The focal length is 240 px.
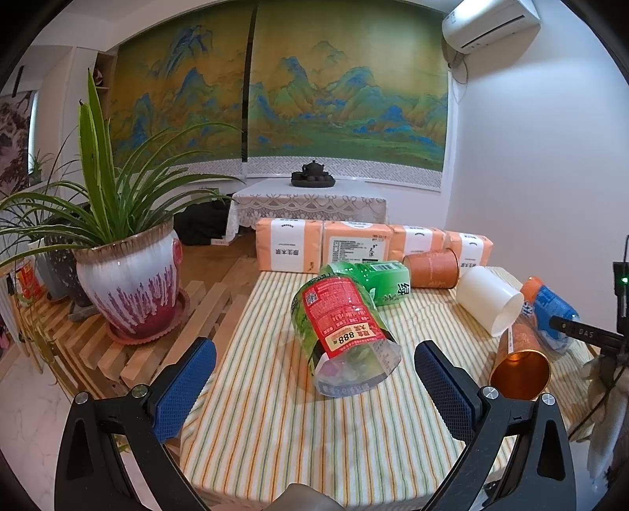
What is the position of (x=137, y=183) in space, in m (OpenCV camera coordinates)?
(-0.229, -0.107, 0.233)

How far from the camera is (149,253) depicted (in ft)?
0.740

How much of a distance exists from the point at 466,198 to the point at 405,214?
503 millimetres

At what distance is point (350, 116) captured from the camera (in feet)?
4.797

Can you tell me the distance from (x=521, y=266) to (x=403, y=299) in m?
1.073

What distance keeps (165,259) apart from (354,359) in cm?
23.6

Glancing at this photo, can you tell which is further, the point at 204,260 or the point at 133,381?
the point at 204,260

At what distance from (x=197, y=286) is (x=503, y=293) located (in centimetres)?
50.0

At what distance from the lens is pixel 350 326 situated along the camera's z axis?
0.185 meters

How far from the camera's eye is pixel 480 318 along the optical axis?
0.283 m

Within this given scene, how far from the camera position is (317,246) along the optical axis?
0.401m

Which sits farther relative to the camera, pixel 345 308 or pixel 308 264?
pixel 308 264

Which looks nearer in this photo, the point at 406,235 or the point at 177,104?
the point at 406,235

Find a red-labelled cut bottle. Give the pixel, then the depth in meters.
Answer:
[346, 334], 0.178 meters

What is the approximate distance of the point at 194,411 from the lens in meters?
0.174

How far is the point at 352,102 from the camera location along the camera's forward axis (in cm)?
141.0

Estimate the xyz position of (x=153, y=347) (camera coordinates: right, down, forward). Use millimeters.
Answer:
(-223, 110, 264)

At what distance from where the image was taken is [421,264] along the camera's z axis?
0.366 metres
